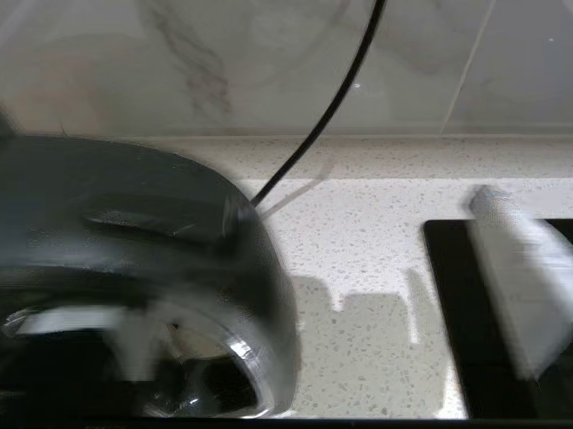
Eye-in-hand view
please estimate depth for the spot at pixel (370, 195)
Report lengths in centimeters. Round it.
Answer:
~37 centimetres
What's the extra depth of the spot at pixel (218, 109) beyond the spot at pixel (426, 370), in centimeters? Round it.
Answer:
~6 centimetres
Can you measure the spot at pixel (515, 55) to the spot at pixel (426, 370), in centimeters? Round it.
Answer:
~25 centimetres
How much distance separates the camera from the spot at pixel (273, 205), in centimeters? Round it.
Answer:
~37 centimetres
